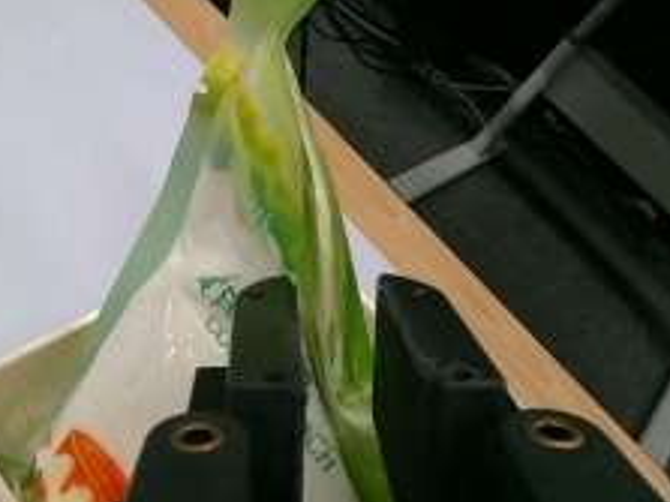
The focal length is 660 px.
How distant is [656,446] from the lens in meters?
1.43

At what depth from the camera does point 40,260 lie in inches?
10.82

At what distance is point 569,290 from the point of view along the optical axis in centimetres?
162.7

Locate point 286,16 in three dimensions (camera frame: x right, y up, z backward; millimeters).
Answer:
(-10, 48, -136)

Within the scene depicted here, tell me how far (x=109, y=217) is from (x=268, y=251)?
0.637 feet

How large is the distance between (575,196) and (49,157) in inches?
69.97

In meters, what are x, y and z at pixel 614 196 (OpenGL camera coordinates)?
(0.796, 0.153, -1.962)

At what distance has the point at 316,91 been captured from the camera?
5.252 feet

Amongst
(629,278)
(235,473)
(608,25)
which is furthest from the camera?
(629,278)

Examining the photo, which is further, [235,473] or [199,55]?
[199,55]

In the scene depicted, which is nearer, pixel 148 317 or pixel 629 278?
pixel 148 317

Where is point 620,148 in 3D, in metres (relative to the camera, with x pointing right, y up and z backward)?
(0.639, 0.229, -1.547)

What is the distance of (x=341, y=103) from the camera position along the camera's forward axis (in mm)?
1622

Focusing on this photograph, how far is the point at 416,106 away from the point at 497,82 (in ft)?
1.04

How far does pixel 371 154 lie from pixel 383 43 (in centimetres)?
46.7

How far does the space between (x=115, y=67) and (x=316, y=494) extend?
0.31 metres

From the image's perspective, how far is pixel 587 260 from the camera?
1738mm

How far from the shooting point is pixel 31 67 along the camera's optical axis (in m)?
0.34

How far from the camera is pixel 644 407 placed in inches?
59.62

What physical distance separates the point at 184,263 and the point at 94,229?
156mm

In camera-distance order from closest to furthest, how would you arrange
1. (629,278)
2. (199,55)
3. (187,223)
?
1. (187,223)
2. (199,55)
3. (629,278)

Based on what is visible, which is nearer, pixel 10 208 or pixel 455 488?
pixel 455 488

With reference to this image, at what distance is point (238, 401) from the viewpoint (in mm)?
74
